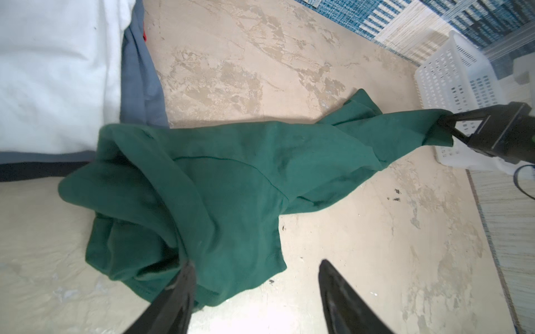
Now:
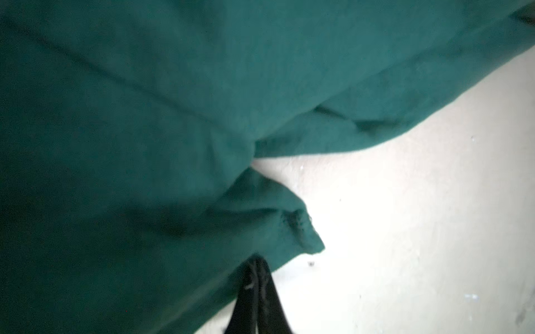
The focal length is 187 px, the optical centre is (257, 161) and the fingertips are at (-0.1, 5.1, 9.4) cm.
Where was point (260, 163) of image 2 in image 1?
[280, 216]
